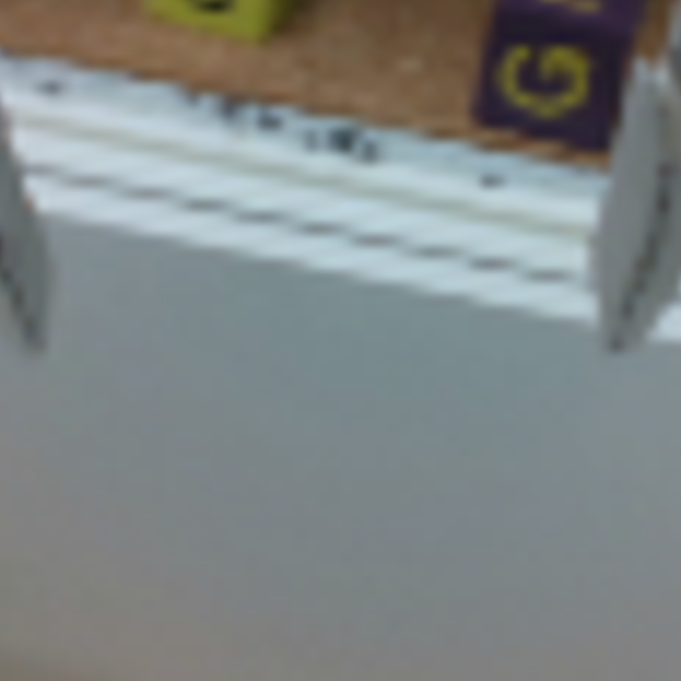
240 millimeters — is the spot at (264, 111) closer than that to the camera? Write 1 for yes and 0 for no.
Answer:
0
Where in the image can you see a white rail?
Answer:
(358, 193)
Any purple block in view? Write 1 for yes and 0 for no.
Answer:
1
